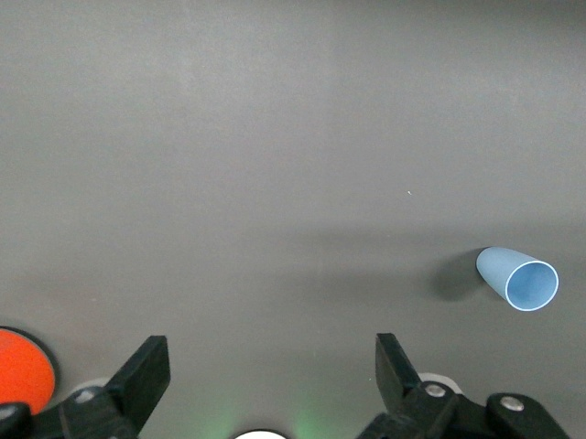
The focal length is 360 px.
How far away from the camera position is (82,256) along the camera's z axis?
22.45 inches

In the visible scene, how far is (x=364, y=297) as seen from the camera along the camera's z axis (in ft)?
1.999

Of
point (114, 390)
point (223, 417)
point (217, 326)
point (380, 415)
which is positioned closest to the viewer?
point (380, 415)

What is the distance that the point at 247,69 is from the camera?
0.512m

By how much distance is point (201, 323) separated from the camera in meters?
0.609

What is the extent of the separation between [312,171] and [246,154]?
0.343ft

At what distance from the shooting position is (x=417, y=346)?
639 mm

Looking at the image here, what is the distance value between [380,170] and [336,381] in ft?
1.281

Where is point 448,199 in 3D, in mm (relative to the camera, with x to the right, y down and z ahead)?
(247, -38, 574)

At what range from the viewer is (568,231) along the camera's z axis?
0.599 metres

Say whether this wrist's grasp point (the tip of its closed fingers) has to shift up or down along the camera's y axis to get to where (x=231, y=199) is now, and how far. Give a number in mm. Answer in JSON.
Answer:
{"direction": "up", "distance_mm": 99}

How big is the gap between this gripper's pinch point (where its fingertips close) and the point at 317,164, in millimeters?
418

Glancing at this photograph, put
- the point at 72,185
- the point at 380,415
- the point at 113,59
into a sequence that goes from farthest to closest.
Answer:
the point at 72,185
the point at 113,59
the point at 380,415

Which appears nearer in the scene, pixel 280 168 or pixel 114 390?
pixel 114 390

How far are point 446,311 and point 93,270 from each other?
60.4 cm

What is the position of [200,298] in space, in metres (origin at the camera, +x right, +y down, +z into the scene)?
(-0.160, 0.127, 0.597)

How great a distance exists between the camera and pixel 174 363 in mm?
626

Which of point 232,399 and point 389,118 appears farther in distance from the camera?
point 232,399

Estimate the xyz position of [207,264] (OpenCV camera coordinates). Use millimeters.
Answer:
(-145, 68, 583)

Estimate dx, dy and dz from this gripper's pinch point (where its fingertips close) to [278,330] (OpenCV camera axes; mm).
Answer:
(-19, 125, 454)

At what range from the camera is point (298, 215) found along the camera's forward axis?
0.568 meters

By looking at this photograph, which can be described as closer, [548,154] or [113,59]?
[113,59]

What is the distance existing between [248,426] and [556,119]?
74.9 centimetres

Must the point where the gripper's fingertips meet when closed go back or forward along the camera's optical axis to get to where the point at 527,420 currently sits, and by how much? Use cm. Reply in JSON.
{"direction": "back", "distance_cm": 7.4}

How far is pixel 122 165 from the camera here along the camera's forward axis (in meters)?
0.538

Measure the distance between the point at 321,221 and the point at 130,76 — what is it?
356 mm

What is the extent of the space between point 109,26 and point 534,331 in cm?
85.6
